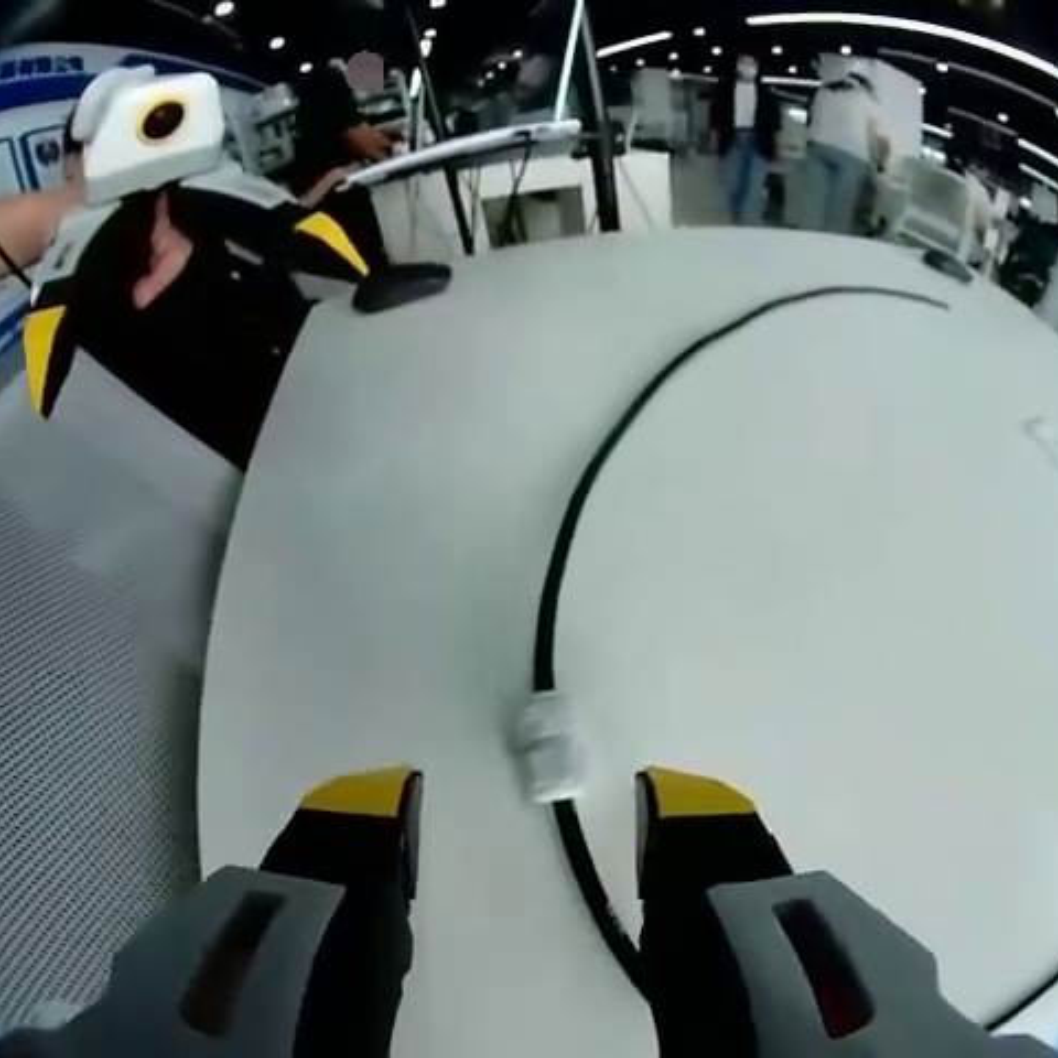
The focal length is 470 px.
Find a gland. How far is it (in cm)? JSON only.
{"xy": [549, 748], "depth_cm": 12.0}
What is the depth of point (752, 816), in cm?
7.4
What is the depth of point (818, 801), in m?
0.108
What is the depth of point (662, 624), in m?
0.158
